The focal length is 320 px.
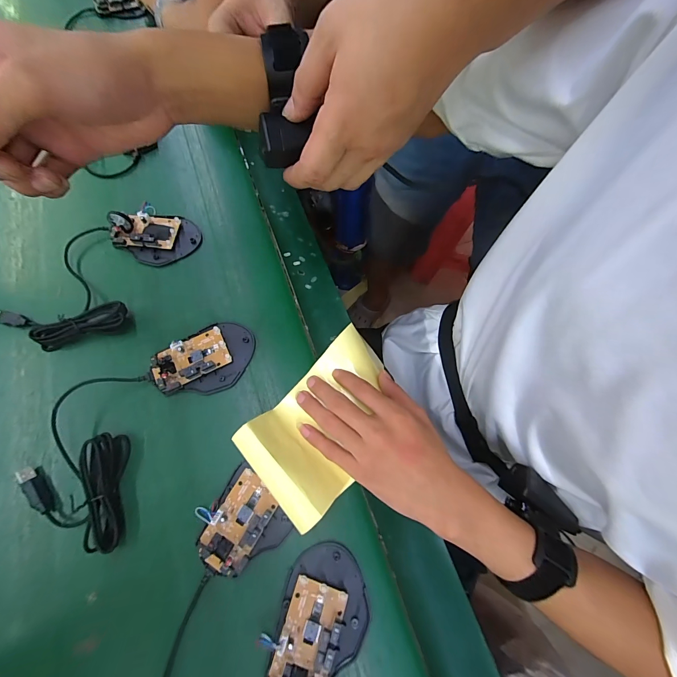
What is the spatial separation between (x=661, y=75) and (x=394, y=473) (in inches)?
11.84

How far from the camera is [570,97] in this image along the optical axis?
0.20 m

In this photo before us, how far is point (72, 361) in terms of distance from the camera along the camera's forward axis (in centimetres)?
33.7

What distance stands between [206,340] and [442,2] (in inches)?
12.53

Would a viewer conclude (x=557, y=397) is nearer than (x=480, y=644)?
Yes

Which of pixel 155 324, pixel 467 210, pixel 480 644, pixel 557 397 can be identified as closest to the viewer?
pixel 557 397

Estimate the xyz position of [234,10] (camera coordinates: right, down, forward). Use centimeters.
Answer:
(-9.0, -28.3, 26.6)

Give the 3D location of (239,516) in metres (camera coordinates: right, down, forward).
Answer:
(-0.090, 0.160, 0.287)

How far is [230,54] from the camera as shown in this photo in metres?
0.21

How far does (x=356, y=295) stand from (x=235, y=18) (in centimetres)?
94.4

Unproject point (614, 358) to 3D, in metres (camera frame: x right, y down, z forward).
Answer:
(0.168, 0.012, 0.198)

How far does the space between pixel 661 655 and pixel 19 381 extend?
0.62 meters

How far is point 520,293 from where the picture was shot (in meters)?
0.26

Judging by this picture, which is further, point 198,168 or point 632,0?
point 198,168

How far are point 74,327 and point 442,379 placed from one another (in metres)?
0.44

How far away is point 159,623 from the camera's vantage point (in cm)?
26.6

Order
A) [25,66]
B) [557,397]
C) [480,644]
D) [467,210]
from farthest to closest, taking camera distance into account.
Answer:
[467,210] → [480,644] → [557,397] → [25,66]

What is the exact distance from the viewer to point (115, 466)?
0.967 ft

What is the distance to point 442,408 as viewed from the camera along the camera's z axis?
42.6cm

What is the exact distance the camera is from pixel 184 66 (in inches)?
7.94

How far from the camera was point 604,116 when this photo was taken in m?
0.20

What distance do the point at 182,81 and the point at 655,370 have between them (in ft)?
1.10

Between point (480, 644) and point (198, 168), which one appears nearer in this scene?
point (480, 644)
